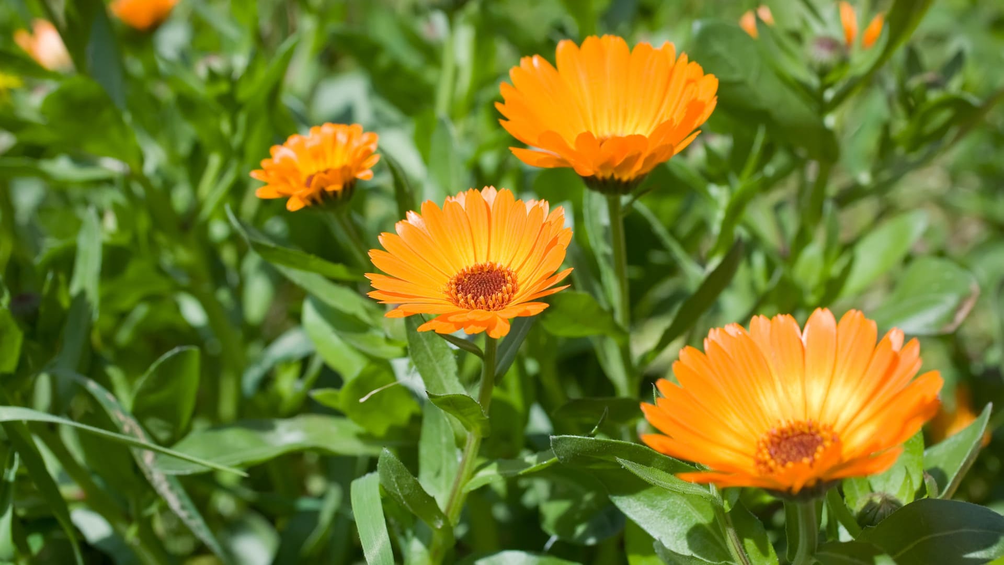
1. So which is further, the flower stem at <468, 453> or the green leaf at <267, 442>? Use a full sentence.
Of the flower stem at <468, 453> and the green leaf at <267, 442>, the more distant from the viewpoint is the green leaf.
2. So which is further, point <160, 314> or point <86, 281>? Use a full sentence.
Of point <160, 314> and point <86, 281>, the more distant from the viewpoint is point <160, 314>.
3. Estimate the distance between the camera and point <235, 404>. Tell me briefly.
The depth of point <235, 404> is 43.6cm.
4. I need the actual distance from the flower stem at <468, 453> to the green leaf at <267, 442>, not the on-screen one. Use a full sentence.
The straight-line distance between the flower stem at <468, 453> and the green leaf at <267, 442> is 8.2cm.
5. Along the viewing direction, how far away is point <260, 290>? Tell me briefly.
The z-distance from the camera to point <260, 290> is 47.0cm.
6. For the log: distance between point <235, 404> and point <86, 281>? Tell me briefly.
distance from point <235, 404> to point <86, 281> is roughly 7.8cm
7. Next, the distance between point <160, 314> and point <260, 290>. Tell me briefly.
Point <160, 314> and point <260, 290> are 3.8cm apart.
